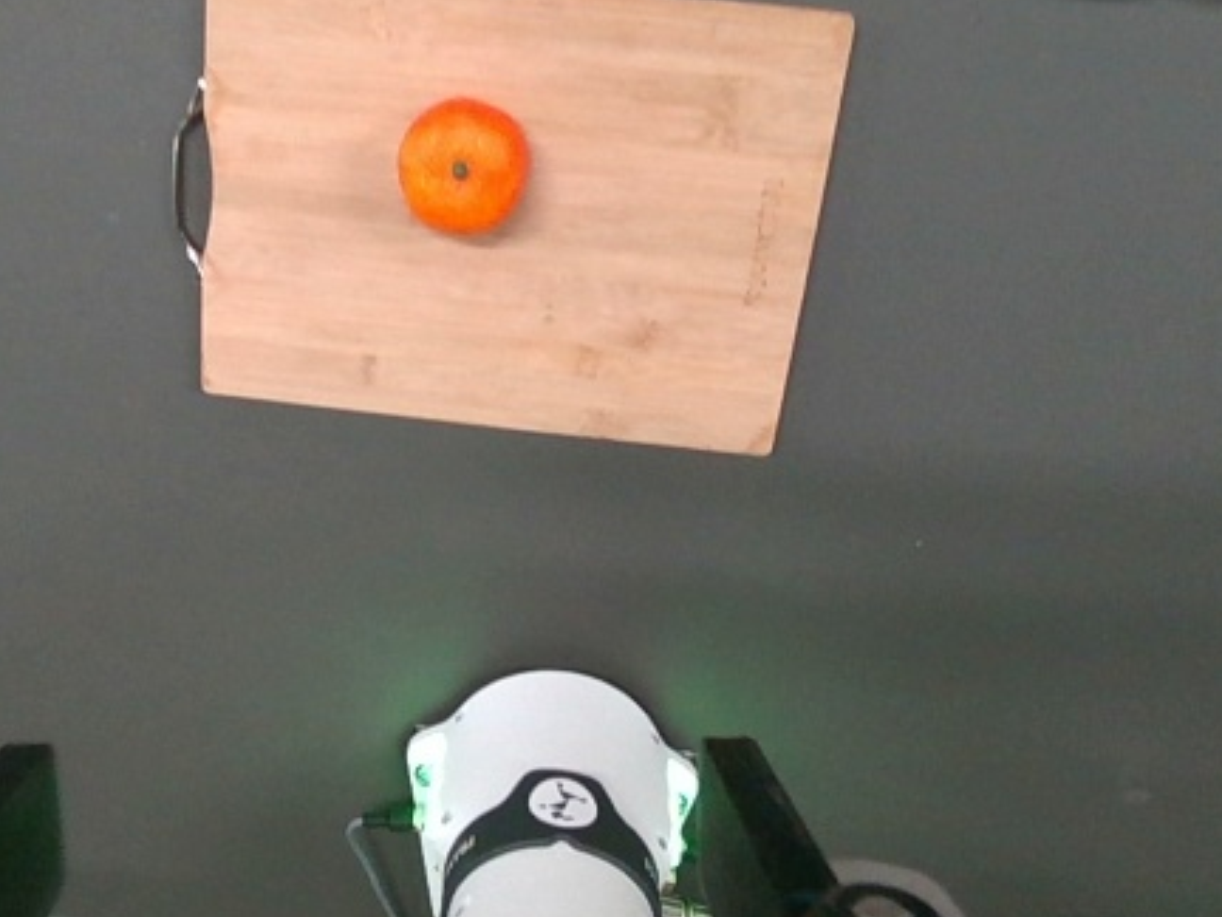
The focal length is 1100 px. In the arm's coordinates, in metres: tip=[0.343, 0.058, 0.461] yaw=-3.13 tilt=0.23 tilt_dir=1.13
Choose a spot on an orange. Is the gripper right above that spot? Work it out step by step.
Orange: pixel (465, 159)
Spot straight below the gripper: (518, 265)
Offset right in the image ≈ -0.022 m
Offset up in the image ≈ 0.062 m
Image right, in the arm's axes = (cos(yaw), sin(yaw)) = (cos(-3.13), sin(-3.13)) = (-1.000, -0.012)
Image up, in the arm's axes = (-sin(yaw), cos(yaw)) = (0.012, -1.000)
Move = offset right * image right + offset up * image up = -0.022 * (-1.000, -0.012) + 0.062 * (0.012, -1.000) = (0.023, -0.062) m
New position = tip + move = (0.343, 0.058) + (0.023, -0.062) = (0.366, -0.004) m
Length of the move = sqrt(0.023^2 + (-0.062)^2) = 0.066 m
Lined up (within 0.02 m)? 0.066 >= 0.02, so no
